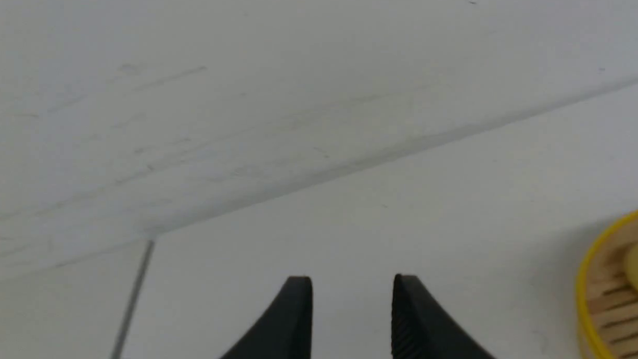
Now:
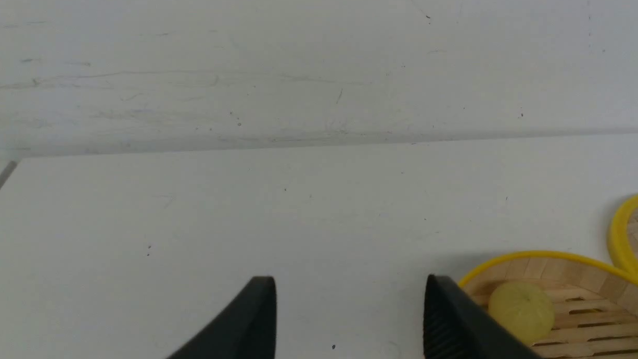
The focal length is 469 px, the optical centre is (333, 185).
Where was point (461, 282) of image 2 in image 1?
[586, 256]
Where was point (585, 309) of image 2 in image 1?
out of view
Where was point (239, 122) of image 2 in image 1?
[326, 155]
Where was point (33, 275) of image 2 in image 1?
[187, 333]
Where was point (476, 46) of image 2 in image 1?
[539, 15]
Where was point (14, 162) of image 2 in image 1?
[151, 241]
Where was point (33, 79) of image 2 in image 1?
[149, 166]
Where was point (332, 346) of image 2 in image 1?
hidden
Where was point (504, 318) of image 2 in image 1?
out of view
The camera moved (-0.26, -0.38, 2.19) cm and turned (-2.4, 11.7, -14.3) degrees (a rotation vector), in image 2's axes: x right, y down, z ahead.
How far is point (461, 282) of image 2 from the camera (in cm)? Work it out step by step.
Match in image 1: (586, 256)
Lens distortion: small
With the camera's turn undone = (586, 256) rotated by (2.4, -11.7, 14.3) degrees = (453, 275)
Shift in x = 453 - 461 = -8 px, too small to triangulate
Depth ≈ 43.9 cm
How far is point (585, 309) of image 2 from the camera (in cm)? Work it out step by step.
Match in image 1: out of view, so can't triangulate
Depth ≈ 45.6 cm
